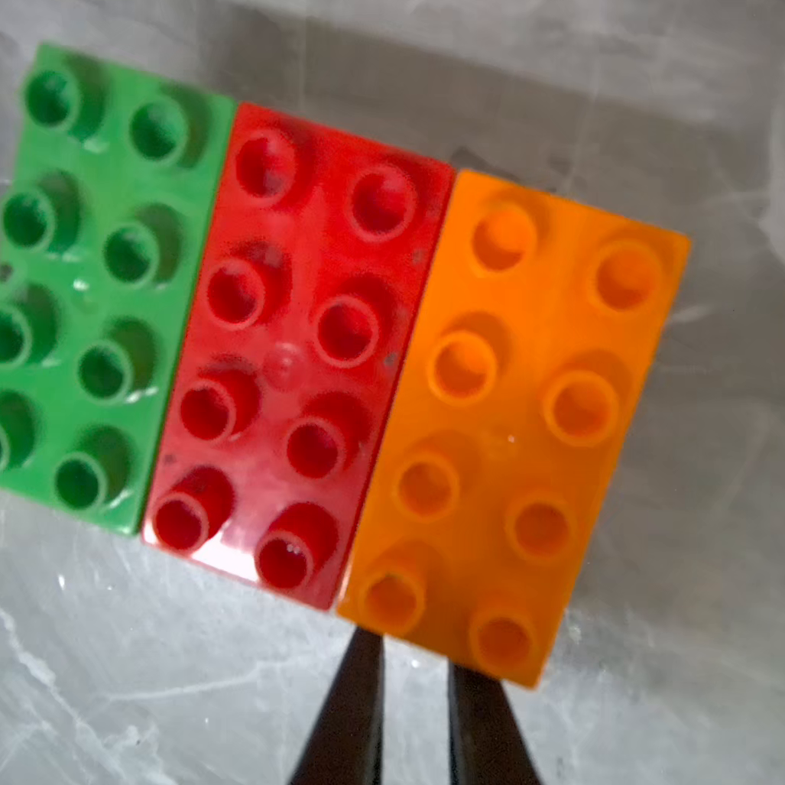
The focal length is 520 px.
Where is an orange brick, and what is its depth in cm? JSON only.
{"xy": [518, 415], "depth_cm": 7.0}
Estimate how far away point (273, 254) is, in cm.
7.3
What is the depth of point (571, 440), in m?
0.066
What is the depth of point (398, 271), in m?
0.071
